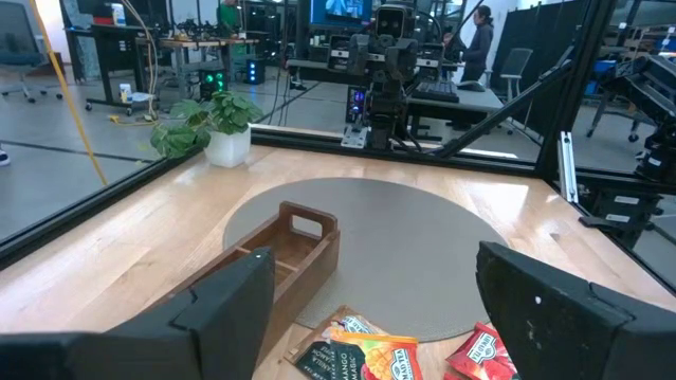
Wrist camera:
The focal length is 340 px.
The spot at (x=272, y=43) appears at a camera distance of 4.20 metres.
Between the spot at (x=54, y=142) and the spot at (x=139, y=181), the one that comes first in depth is the spot at (x=139, y=181).
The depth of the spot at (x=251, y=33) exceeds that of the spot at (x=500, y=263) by 4.03 metres.
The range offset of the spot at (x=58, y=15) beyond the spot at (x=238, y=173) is 2.95 metres.
